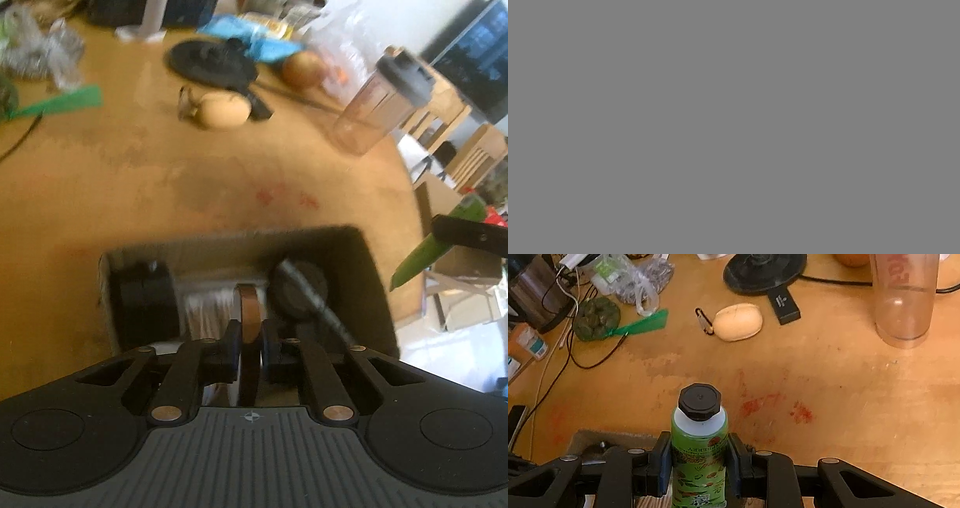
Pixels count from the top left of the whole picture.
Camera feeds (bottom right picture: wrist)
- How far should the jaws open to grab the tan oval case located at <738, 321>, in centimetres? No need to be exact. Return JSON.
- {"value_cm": 5}
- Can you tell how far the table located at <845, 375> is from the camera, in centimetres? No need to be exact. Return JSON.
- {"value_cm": 33}
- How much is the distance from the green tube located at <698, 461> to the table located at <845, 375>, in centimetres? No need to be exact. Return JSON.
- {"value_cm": 27}
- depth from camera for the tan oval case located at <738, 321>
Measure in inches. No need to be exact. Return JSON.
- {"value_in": 16}
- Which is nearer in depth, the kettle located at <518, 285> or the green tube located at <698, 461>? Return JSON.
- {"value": "green tube"}
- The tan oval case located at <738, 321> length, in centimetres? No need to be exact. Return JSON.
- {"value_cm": 7}
